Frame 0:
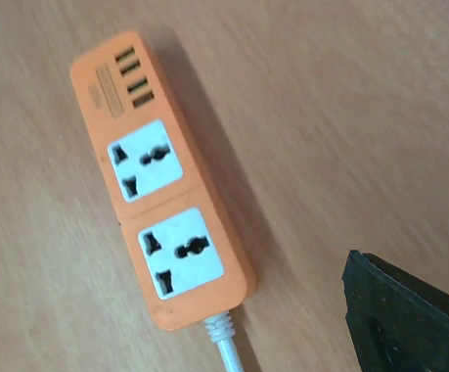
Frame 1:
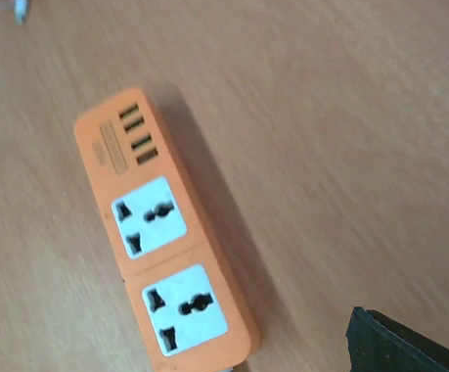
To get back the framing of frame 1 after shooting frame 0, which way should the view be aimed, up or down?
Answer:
Up
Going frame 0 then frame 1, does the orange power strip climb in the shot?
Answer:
No
